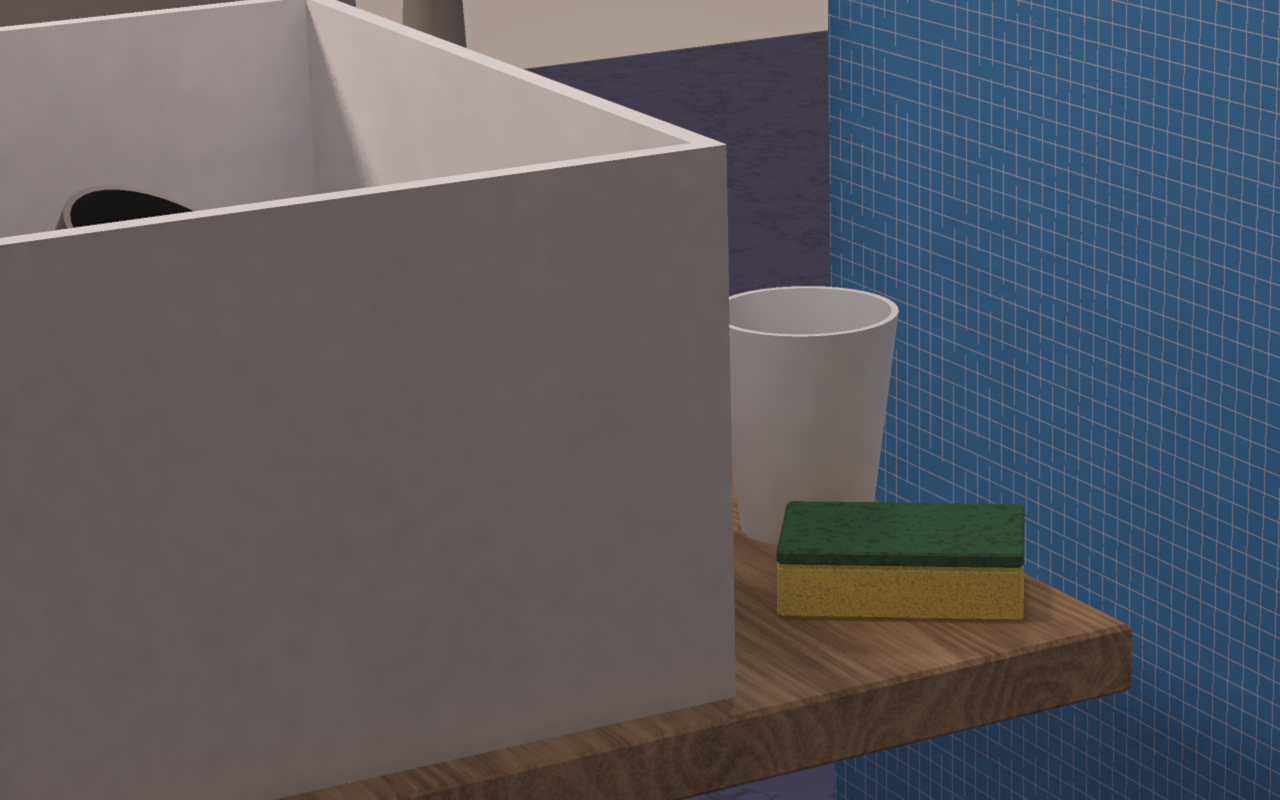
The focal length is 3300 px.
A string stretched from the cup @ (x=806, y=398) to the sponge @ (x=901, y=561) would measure 0.1 m.
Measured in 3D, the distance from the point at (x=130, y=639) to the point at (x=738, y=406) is 0.4 m.
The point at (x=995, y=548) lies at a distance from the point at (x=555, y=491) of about 0.2 m.
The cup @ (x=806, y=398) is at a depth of 1.4 m.
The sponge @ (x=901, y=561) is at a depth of 1.4 m.
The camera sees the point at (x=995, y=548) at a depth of 1.4 m.
